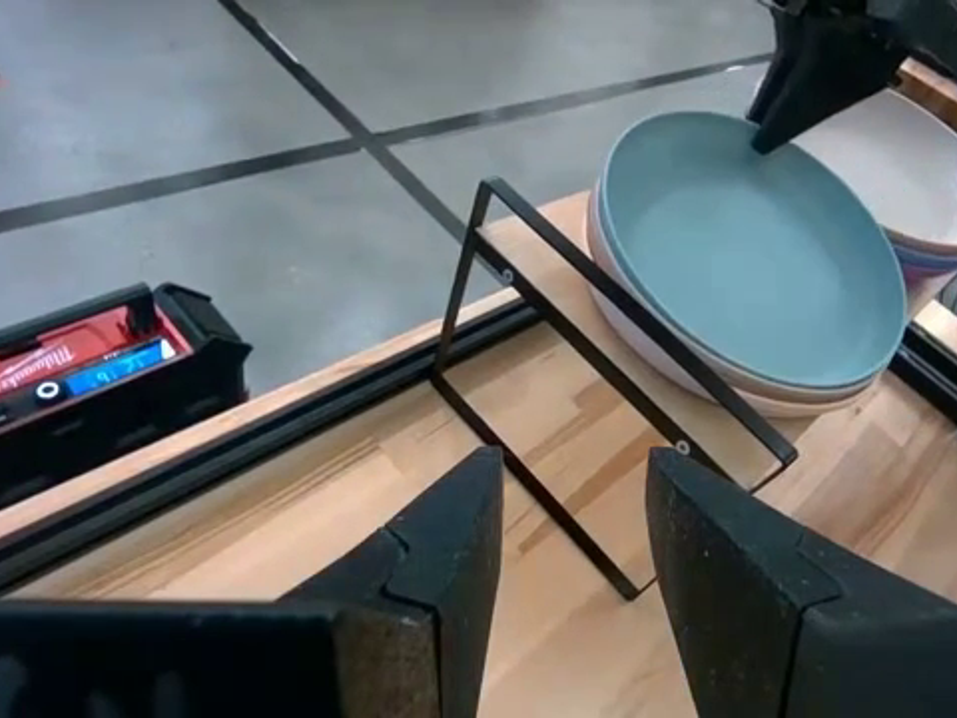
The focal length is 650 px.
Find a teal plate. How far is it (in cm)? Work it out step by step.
Pixel: (748, 242)
Edges: (616, 146), (892, 353)
Span in pixels = sqrt((892 - 616)**2 + (353 - 146)**2) = 345 px
Real span ~ 18.2 cm
Depth = focal length * real span / span in pixels = 650 * 18.2 / 345 = 34.3 cm
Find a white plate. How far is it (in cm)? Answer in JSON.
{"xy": [922, 180], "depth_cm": 47.2}
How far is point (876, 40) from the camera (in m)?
0.343
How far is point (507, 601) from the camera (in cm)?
38.1
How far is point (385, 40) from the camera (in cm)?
269.8
